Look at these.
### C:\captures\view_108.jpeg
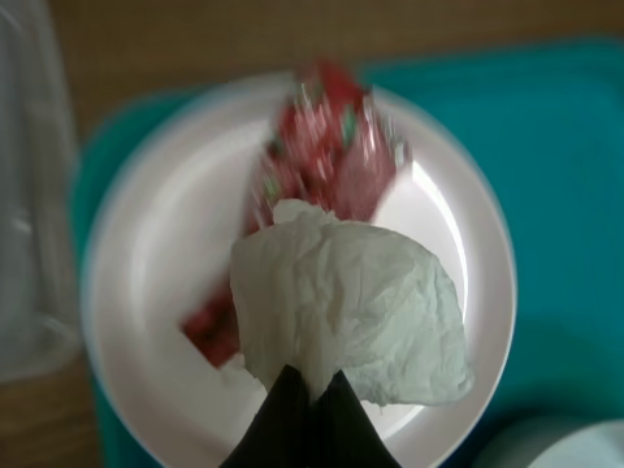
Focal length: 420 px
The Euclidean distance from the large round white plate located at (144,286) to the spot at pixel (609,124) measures 25 cm.
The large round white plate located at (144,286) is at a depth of 19 cm.
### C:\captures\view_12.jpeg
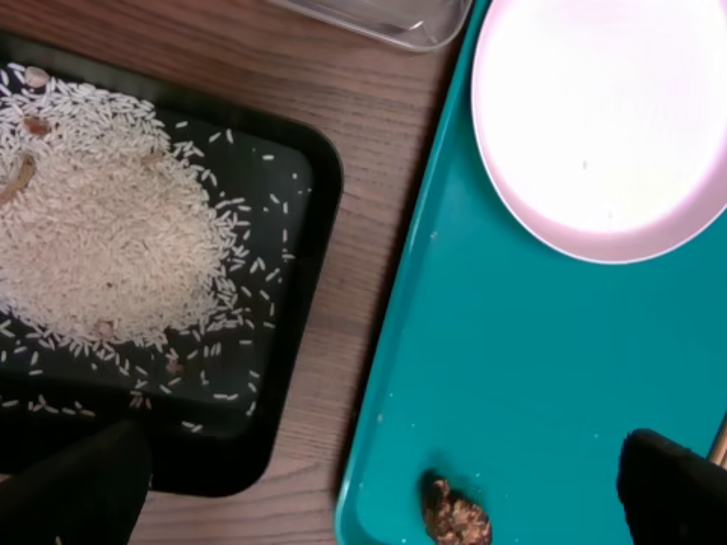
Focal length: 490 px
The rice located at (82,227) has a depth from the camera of 24 cm.
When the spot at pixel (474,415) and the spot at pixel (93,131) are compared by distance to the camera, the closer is the spot at pixel (93,131).
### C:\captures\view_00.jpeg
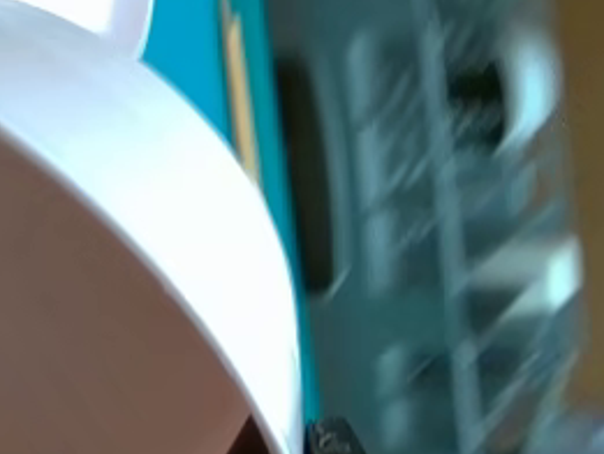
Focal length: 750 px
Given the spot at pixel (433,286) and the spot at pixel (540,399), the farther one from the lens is the spot at pixel (540,399).
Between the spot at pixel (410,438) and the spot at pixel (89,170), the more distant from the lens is the spot at pixel (410,438).
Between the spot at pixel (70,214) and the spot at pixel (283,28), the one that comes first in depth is the spot at pixel (70,214).
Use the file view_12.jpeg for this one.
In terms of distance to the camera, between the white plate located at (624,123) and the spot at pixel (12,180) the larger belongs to the white plate located at (624,123).
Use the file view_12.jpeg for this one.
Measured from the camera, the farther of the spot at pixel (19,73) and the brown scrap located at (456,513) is the brown scrap located at (456,513).
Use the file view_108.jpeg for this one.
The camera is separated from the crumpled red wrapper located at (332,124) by 17 cm.
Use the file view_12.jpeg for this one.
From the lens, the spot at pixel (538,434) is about 32 cm away.
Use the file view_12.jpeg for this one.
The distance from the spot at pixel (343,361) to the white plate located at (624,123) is 22 cm.
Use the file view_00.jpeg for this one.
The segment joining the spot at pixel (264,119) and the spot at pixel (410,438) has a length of 21 cm.
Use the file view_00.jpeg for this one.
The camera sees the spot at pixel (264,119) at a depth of 43 cm.
